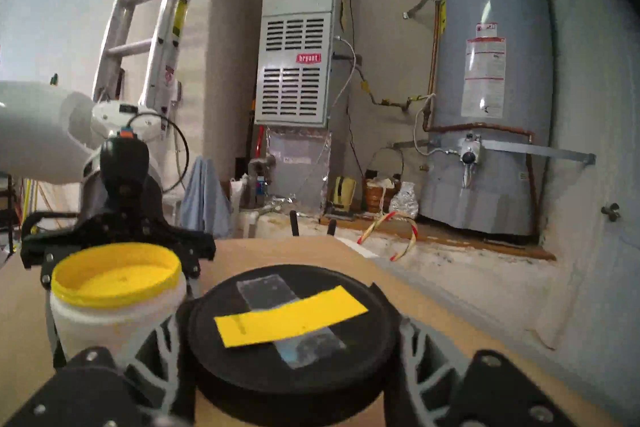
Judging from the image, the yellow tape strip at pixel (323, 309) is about 0.050 meters long.
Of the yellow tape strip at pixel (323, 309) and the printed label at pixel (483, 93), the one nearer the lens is the yellow tape strip.
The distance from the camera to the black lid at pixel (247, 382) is 0.070 meters.
